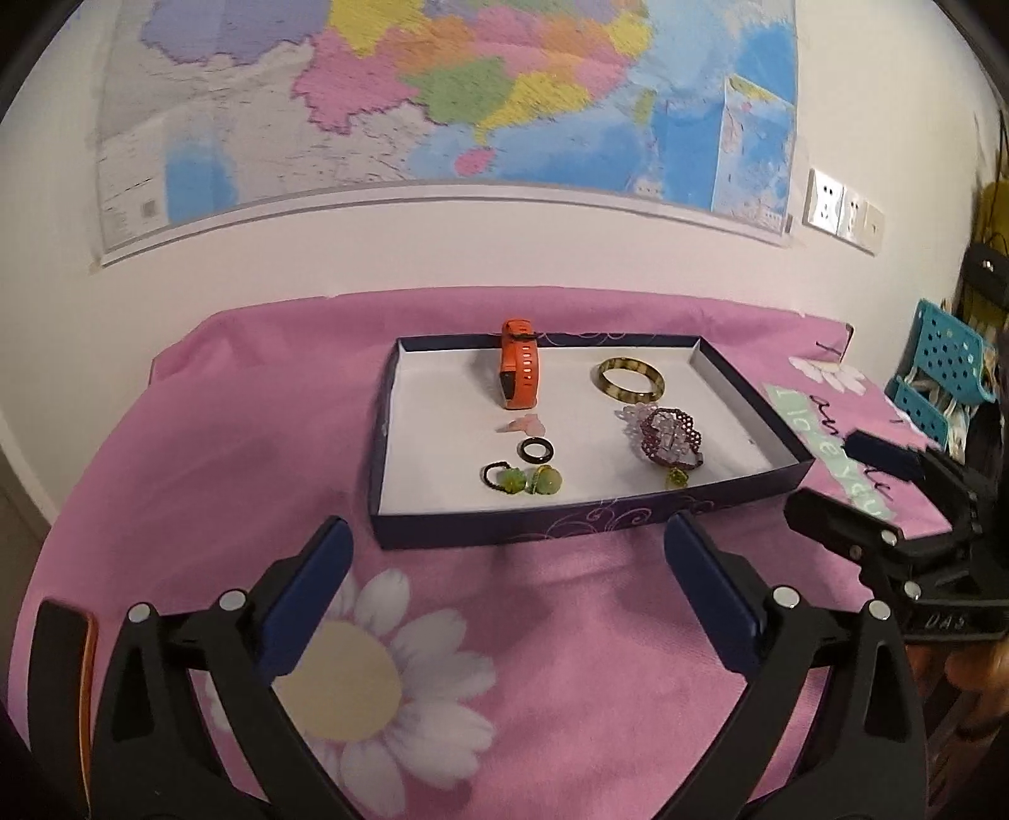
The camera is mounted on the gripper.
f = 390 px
What would the coordinates of the orange wristband be in the camera's reference frame (x right, y up, z backward), in cm? -> (0.8, 2.3, -26.2)
